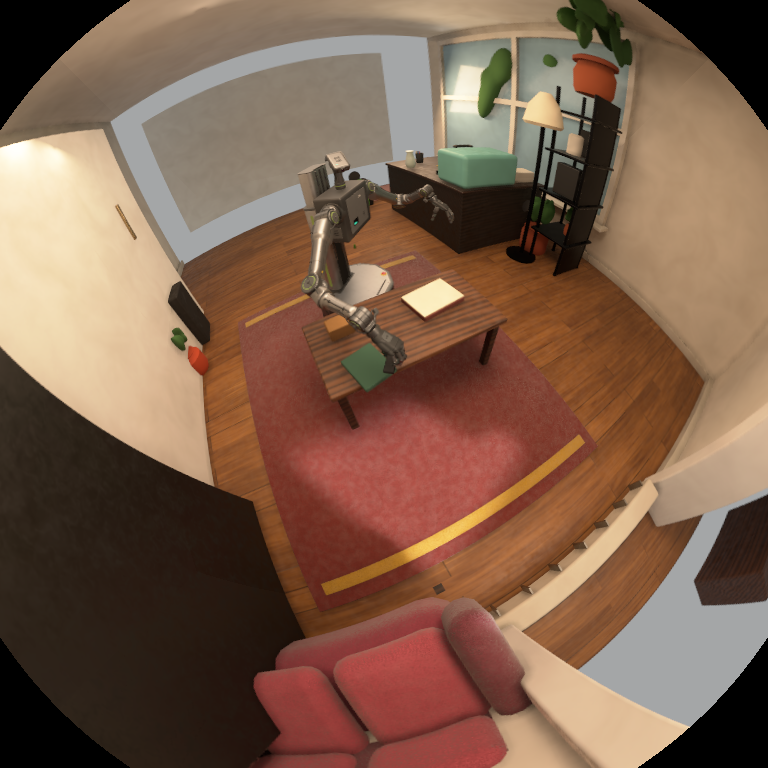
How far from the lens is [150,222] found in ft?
8.057

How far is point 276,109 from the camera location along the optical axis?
322.8 cm

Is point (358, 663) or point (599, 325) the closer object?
point (358, 663)

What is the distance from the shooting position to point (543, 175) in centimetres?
229.0

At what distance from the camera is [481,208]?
2.167 metres

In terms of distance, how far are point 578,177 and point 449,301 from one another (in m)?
1.768

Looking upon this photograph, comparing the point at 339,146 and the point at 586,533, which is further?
the point at 339,146

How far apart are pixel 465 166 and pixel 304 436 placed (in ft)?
8.080

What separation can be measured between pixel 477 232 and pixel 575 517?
2586 millimetres

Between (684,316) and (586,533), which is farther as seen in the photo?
(684,316)

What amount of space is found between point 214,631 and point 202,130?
6.803 meters

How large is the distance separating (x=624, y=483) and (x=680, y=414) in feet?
3.343

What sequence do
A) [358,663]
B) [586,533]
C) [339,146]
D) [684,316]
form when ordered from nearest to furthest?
[358,663] < [586,533] < [684,316] < [339,146]

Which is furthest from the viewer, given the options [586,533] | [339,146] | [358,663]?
[339,146]

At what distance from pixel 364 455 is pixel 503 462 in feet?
2.607

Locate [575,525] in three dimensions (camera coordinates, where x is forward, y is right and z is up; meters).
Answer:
(1.165, 1.086, -0.802)

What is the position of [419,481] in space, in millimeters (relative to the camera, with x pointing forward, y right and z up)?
(1428, 192, -527)

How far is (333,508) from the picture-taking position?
138.9cm

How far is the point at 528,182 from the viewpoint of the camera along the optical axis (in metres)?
2.147

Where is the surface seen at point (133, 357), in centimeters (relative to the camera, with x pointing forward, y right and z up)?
(112.9, -144.0, 15.2)

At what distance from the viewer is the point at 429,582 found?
3.744 feet

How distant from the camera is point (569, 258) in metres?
2.149

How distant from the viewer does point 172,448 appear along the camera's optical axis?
124.0cm
